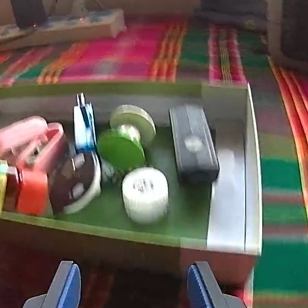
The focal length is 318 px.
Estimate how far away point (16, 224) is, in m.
0.162
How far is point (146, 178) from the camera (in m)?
0.190
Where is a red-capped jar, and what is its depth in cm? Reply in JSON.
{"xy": [2, 183], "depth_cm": 17.5}
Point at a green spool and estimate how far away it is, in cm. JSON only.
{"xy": [125, 139], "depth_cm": 20.3}
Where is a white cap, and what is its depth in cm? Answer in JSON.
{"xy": [146, 193], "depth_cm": 18.3}
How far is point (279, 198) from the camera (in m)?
0.194
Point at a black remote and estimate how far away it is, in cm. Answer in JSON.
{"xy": [192, 144], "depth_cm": 20.1}
